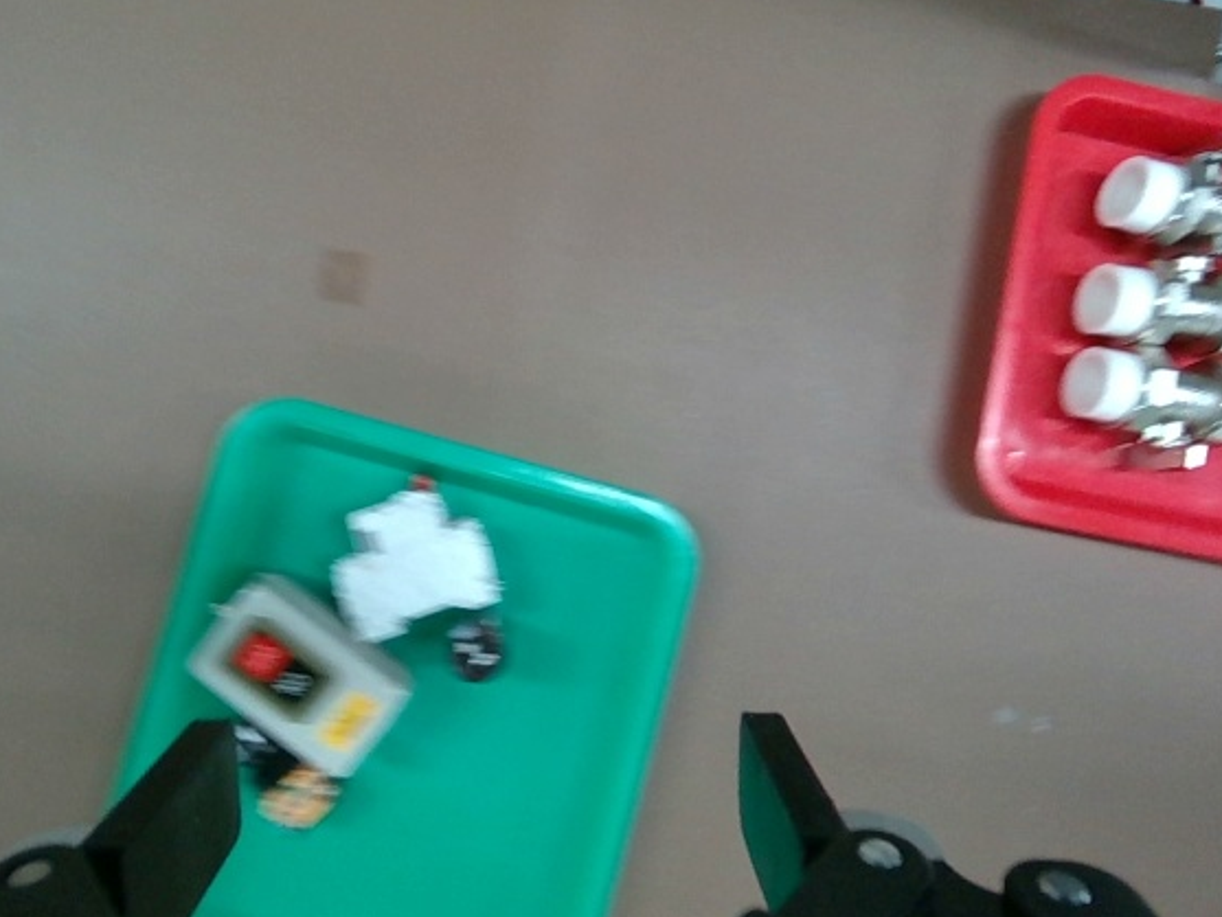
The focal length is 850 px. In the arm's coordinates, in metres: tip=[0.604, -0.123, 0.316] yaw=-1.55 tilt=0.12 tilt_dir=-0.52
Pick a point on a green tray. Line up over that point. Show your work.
Green tray: pixel (488, 812)
Spot straight below the gripper: (496, 530)
Gap right in the image ≈ -0.008 m
Gap up in the image ≈ -0.159 m
Image right, in the arm's axes = (cos(yaw), sin(yaw)) = (cos(-1.55), sin(-1.55)) = (0.021, -1.000)
Image up, in the arm's axes = (-sin(yaw), cos(yaw)) = (1.000, 0.021)
Move = gap right × image right + gap up × image up = -0.008 × (0.021, -1.000) + (-0.159) × (1.000, 0.021) = (-0.159, 0.005) m
Goal = tip + move = (0.604, -0.123) + (-0.159, 0.005) = (0.445, -0.118) m
Distance to move = √((-0.159)² + 0.005²) = 0.159 m
Already lined up (within 0.02 m)? 0.159 ≥ 0.02, so no
